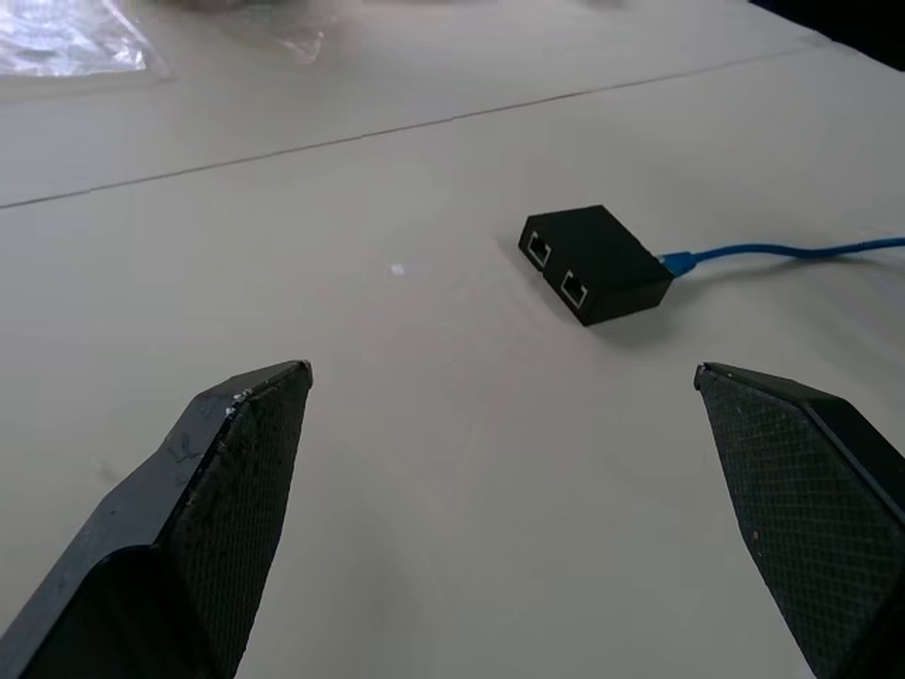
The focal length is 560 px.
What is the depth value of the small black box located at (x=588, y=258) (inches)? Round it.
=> 9 inches from the camera.
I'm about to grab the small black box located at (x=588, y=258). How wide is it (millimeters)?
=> 61 millimeters
